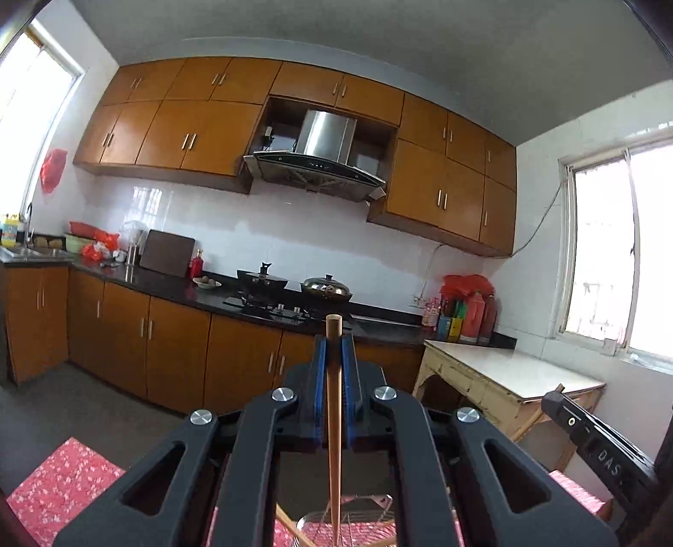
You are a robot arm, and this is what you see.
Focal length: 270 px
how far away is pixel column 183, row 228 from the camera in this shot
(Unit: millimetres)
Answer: 1719 millimetres.
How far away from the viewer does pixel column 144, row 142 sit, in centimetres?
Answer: 129.7 centimetres.
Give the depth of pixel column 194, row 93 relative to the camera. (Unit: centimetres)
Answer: 133.6 centimetres.
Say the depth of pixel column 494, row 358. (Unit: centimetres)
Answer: 111.4 centimetres.
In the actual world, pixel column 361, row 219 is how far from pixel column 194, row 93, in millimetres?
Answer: 1562 millimetres.
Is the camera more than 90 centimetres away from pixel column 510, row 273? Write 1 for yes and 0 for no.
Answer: 1
